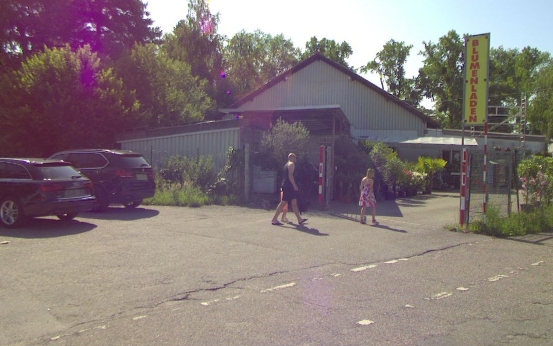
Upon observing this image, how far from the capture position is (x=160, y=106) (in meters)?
24.2

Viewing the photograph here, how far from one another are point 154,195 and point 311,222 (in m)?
4.95

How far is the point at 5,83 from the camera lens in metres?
18.2

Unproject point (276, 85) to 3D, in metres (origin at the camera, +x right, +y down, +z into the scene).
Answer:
(-0.07, -5.85, 33.43)

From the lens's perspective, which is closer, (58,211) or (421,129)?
(58,211)

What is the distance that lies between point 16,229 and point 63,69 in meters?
10.4

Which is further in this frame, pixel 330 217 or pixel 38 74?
pixel 38 74

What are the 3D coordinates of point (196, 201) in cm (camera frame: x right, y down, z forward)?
(-258, 88, 1535)

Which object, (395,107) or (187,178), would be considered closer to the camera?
(187,178)

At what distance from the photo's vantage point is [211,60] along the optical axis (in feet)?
141

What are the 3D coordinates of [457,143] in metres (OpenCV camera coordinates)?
(10.18, -1.63, 27.74)

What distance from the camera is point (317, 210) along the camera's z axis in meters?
14.5

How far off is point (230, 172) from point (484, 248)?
1165cm

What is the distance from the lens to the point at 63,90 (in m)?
18.3

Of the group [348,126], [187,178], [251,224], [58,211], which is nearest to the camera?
[58,211]

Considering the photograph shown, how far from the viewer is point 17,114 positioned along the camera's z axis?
17.6 meters

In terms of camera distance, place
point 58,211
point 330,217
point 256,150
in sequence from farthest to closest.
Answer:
point 256,150 → point 330,217 → point 58,211

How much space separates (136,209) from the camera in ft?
46.3

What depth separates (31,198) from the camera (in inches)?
387

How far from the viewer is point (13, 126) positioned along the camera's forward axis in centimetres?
1751

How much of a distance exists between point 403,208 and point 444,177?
12.9 metres

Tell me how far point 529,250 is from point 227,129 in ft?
40.9

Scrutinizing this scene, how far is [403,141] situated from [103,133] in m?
16.1
